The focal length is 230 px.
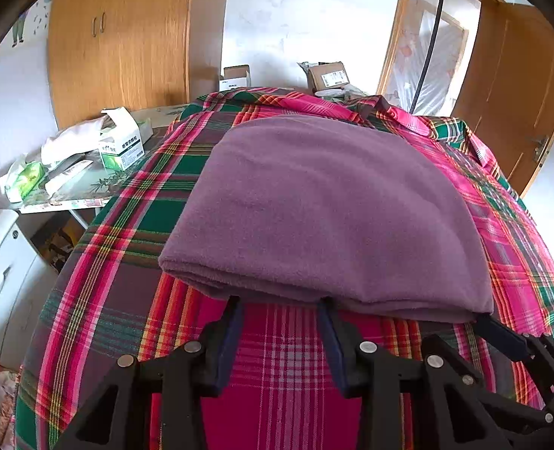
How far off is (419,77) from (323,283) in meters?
1.97

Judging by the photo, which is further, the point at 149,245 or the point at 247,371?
the point at 149,245

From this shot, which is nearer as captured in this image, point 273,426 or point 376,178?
point 273,426

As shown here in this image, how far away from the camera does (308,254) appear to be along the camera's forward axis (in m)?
0.11

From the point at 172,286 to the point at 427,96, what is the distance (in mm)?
2075

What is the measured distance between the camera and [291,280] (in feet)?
0.33

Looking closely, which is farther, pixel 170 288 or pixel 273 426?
pixel 170 288

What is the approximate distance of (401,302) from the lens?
0.11 meters

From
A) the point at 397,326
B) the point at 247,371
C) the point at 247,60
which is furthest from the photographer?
the point at 247,60

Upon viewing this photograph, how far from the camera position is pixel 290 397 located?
0.306 ft

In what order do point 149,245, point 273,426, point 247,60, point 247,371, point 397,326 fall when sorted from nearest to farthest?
1. point 273,426
2. point 247,371
3. point 397,326
4. point 149,245
5. point 247,60

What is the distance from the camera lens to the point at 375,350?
7.1 centimetres

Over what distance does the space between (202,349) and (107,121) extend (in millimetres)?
812

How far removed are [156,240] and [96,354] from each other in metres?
0.09

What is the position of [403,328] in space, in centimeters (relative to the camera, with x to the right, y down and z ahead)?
(8.3, 6.6, 12.4)

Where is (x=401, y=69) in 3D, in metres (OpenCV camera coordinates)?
(0.901, -1.174, 1.241)

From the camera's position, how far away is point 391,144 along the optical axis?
0.22 m

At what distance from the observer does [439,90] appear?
1.29 m

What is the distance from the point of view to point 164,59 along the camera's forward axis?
0.63 meters

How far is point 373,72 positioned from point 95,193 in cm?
148.0

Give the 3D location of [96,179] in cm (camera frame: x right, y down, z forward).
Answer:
(-41.7, -11.5, 40.7)

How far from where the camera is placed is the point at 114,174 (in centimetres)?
42.3

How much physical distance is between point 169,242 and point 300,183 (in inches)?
3.07
